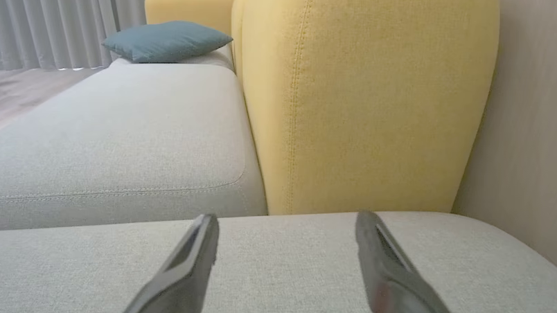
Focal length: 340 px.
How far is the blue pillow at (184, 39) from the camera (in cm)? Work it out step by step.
Actual size ≈ 52.6 cm
Edges: (111, 50), (225, 34)
Size in pixels = √((225 − 111)² + (50 − 34)²) = 115 px
Distance from the camera = focal length × actual size ÷ size in pixels = 340 × 52.6 ÷ 115 = 155.5 cm
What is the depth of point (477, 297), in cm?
29.3
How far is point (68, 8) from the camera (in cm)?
300.9
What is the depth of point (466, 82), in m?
0.450
